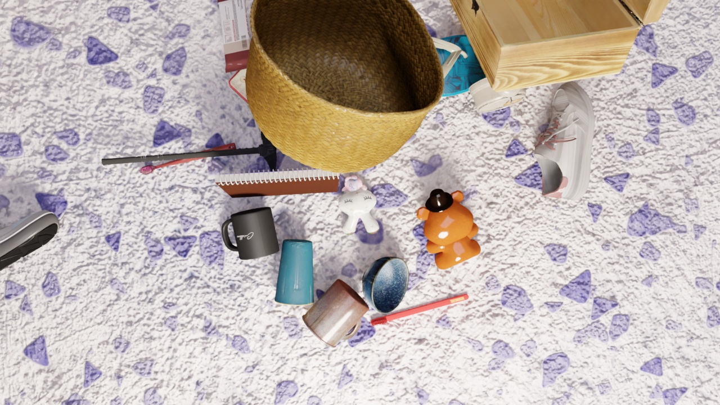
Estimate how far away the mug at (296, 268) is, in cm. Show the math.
Opposite edges: (294, 239), (294, 305)
Real span across the line of sight ≈ 13.0 cm
Span in pixels = 305 - 239 = 66 px
Focal length ≈ 520 px
Distance = focal length × real span / span in pixels = 520 × 13.0 / 66 = 102.4 cm
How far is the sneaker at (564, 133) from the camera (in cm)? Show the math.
Opposite edges: (570, 81), (559, 197)
Real span across the line of sight ≈ 23.0 cm
Span in pixels = √((570 - 559)² + (197 - 81)²) = 117 px
Distance = focal length × real span / span in pixels = 520 × 23.0 / 117 = 102.2 cm
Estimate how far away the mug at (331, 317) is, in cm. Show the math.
Opposite edges: (357, 293), (316, 336)
Real span across the line of sight ≈ 11.9 cm
Span in pixels = √((357 - 316)² + (336 - 293)²) = 59 px
Distance = focal length × real span / span in pixels = 520 × 11.9 / 59 = 104.9 cm
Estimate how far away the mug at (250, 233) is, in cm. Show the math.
Opposite edges: (223, 240), (275, 229)
Real span across the line of sight ≈ 10.4 cm
Span in pixels = √((275 - 223)² + (240 - 229)²) = 53 px
Distance = focal length × real span / span in pixels = 520 × 10.4 / 53 = 102.0 cm
